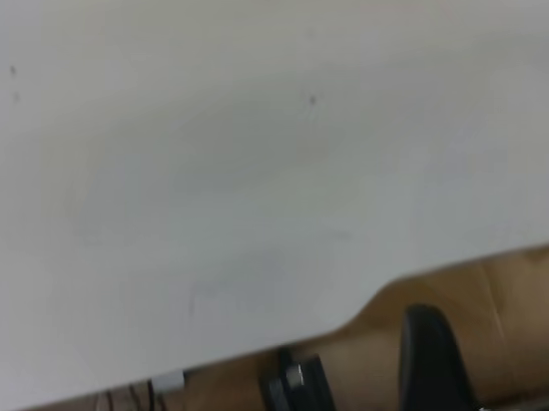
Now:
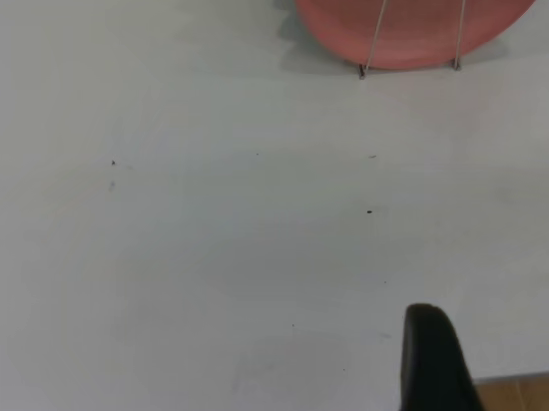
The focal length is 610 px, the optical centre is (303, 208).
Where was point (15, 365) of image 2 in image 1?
out of view
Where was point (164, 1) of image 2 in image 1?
out of view
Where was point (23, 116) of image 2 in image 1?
out of view
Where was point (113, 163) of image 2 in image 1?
[15, 71]
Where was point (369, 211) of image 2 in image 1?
[311, 101]
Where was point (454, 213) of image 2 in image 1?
[405, 93]
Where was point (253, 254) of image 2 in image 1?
[192, 163]
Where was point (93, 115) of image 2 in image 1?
out of view
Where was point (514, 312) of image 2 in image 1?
[471, 193]
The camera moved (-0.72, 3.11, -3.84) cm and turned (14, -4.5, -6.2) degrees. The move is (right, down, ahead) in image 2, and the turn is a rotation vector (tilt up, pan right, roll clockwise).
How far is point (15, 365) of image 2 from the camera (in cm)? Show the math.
Match in image 1: out of view, so can't triangulate
Depth ~ 43.4 cm
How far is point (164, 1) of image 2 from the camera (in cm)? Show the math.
Match in image 1: out of view, so can't triangulate
Depth ~ 58.4 cm
